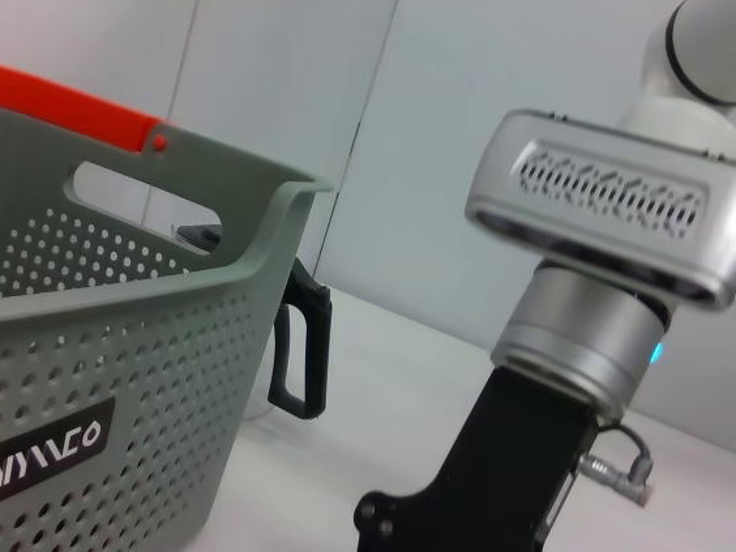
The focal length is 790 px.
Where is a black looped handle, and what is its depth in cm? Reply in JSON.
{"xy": [306, 294], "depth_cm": 51.8}
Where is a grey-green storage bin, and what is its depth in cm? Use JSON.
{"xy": [81, 352], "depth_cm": 25.0}
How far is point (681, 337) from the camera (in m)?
0.825
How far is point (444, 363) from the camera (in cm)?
81.4
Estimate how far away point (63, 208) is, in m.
0.473
